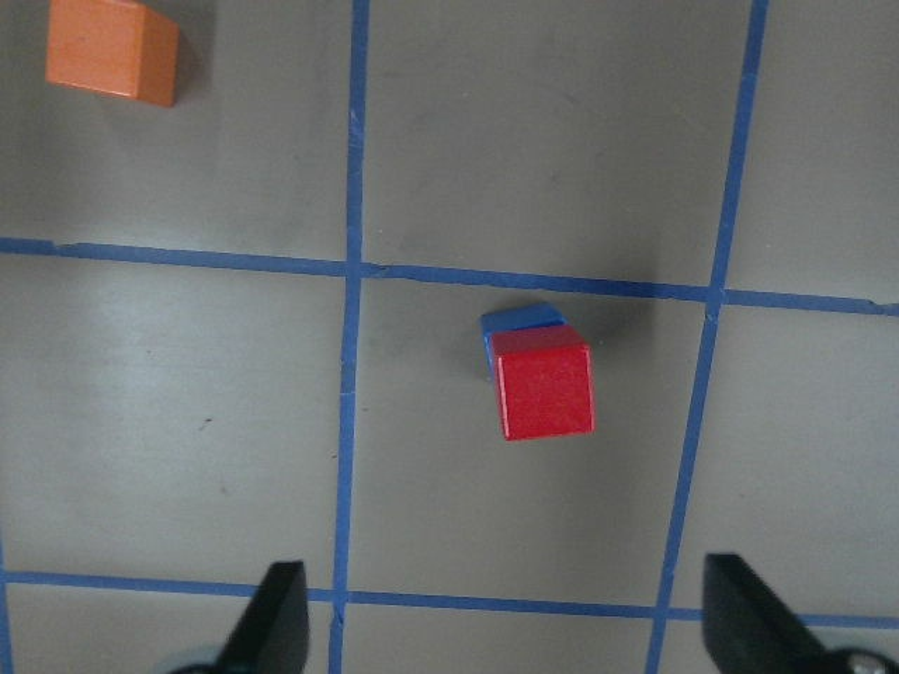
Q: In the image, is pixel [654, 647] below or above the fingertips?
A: Below.
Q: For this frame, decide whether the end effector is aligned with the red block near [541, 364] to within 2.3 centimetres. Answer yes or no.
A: No
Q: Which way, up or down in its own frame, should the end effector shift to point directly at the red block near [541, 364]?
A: Up.
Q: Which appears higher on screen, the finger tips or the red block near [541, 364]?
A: The red block near [541, 364].
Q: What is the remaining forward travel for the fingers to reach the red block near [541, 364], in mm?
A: Approximately 175 millimetres.
